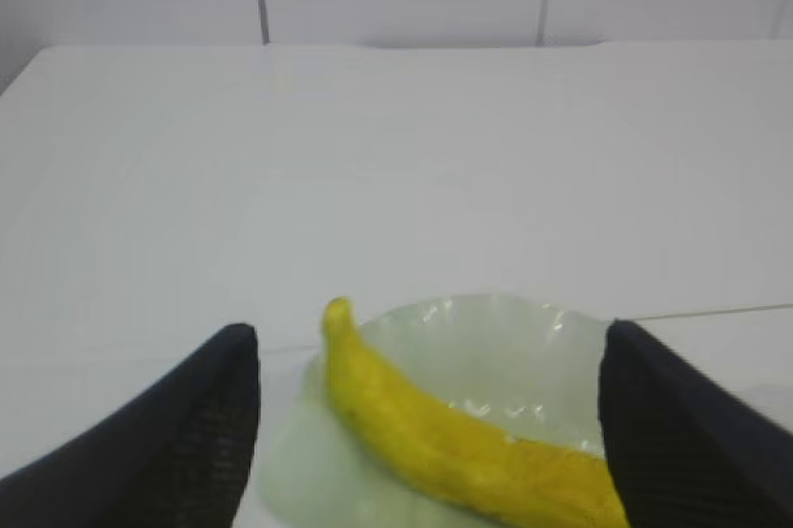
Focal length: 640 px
the plate located at (509,357) lateral displacement relative to the gripper: 4.9 cm to the right.
sideways move to the banana located at (457,442): 1.6 cm to the right.
TCP approach distance the banana located at (457,442): 14.8 cm.
up/down move to align with the banana located at (457,442) (tool frame): 14.9 cm down.
